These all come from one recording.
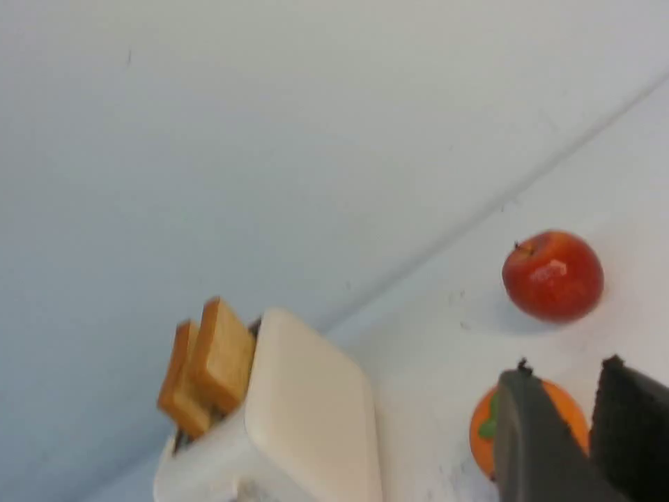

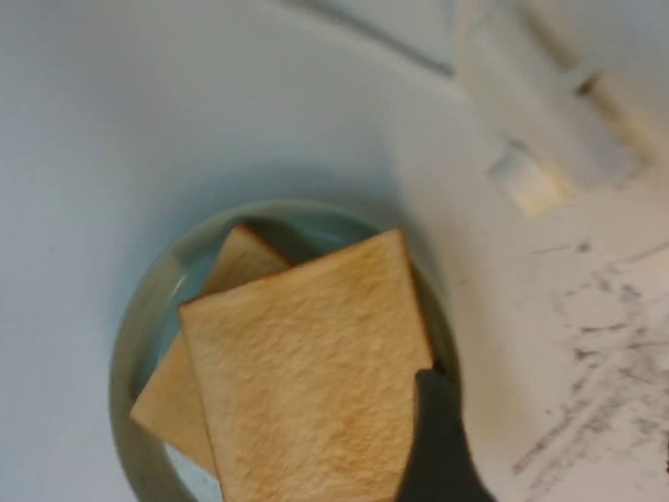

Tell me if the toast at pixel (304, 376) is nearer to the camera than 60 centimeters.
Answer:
Yep.
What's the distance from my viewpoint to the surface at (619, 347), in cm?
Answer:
That's 29.5 centimeters.
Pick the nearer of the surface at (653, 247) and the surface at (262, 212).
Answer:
That's the surface at (653, 247).
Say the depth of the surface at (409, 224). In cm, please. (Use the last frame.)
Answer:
I'd estimate 32.4 centimeters.
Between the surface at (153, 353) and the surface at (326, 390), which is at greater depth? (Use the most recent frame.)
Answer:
The surface at (153, 353).
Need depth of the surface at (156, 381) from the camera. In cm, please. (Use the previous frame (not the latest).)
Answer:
96.5 centimeters from the camera.
